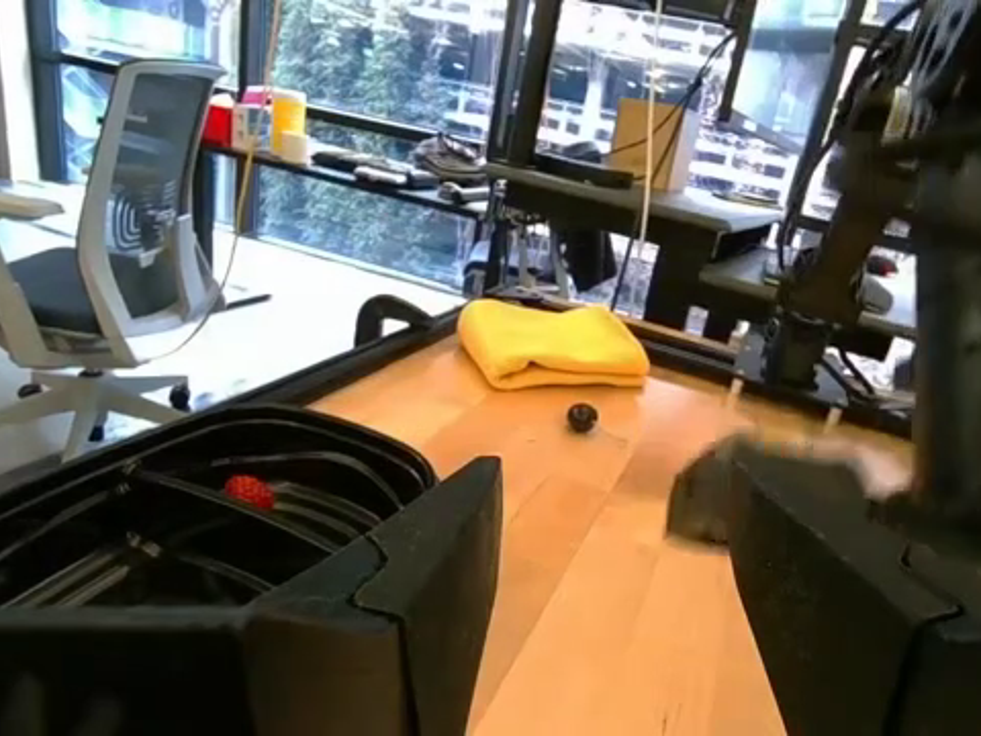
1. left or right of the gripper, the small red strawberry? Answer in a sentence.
The answer is left.
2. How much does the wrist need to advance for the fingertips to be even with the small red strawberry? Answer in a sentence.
It's 217 mm.
